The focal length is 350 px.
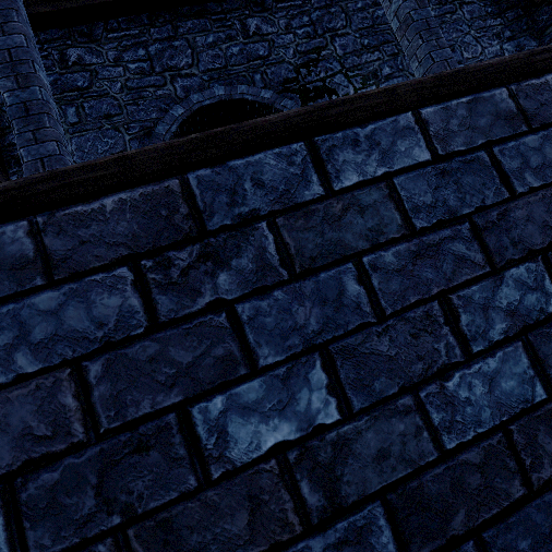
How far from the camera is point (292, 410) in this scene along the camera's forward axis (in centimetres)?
87

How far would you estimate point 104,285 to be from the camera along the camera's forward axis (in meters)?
0.86

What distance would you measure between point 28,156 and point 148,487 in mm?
3590

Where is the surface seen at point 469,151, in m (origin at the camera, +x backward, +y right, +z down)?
(-1.07, 0.61, -0.40)

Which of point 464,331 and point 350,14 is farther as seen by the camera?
point 350,14

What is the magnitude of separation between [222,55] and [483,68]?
6965 mm

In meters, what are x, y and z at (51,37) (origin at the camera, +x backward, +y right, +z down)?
(-6.44, -4.19, -4.47)

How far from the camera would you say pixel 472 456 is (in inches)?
36.0

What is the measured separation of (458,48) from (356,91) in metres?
2.92

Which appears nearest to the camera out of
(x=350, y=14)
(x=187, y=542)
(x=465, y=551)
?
(x=187, y=542)

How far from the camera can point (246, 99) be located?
6690 mm

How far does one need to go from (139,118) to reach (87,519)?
22.7 feet

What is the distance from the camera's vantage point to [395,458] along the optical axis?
0.89 metres

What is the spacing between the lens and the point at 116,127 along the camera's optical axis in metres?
6.32

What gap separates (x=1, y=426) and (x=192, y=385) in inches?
16.0

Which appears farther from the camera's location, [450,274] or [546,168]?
[546,168]

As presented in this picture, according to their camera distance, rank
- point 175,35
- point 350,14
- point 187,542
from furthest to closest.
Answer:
point 350,14 > point 175,35 > point 187,542

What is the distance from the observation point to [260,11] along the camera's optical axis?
23.5 ft

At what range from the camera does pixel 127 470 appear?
0.81 metres

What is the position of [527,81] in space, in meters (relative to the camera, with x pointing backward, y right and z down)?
(-1.15, 0.87, -0.67)

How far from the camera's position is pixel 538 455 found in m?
0.94

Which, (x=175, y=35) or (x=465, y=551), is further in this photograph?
(x=175, y=35)

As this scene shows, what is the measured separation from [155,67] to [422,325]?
24.8ft
